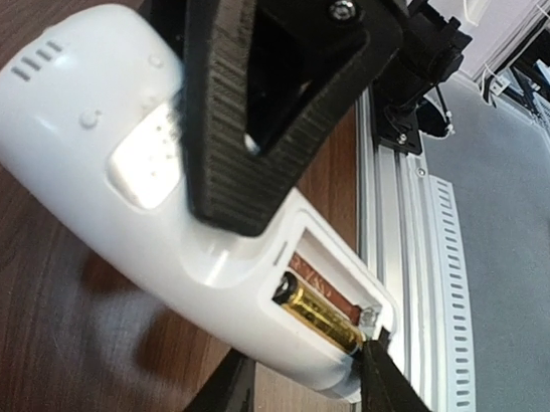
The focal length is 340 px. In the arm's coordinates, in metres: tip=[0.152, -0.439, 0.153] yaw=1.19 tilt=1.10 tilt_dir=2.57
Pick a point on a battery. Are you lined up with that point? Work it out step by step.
Battery: pixel (293, 295)
Going straight down, the gripper lands at: (306, 356)
Error right in the image ≈ -0.014 m
Error up in the image ≈ 0.011 m
Image right, in the arm's axes = (cos(yaw), sin(yaw)) = (cos(1.19), sin(1.19)) = (0.372, 0.928)
Image up, in the arm's axes = (-sin(yaw), cos(yaw)) = (-0.928, 0.372)
Move = error right × image right + error up × image up = -0.014 × (0.372, 0.928) + 0.011 × (-0.928, 0.372) = (-0.015, -0.009) m
New position = tip + move = (0.152, -0.439) + (-0.015, -0.009) = (0.137, -0.448) m
Distance to move = √((-0.015)² + (-0.009)²) = 0.017 m
Lined up (within 0.02 m)? 0.017 < 0.02, so yes
